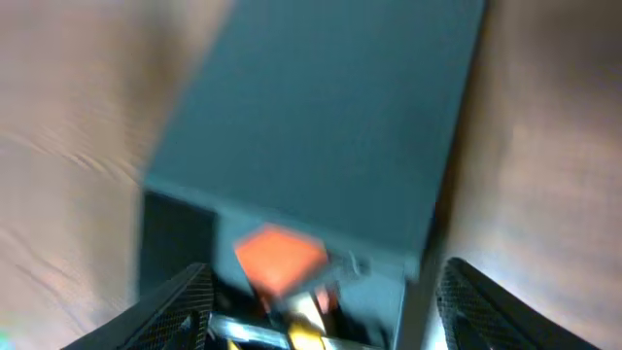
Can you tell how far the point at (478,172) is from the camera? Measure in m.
approximately 0.184 meters
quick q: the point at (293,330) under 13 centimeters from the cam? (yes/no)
no
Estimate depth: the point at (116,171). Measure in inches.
approximately 15.6 inches
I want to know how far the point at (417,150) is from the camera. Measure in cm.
approximately 14.2 centimeters
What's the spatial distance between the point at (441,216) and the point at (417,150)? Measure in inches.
approximately 2.9 inches
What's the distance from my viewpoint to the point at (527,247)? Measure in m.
approximately 0.173 meters
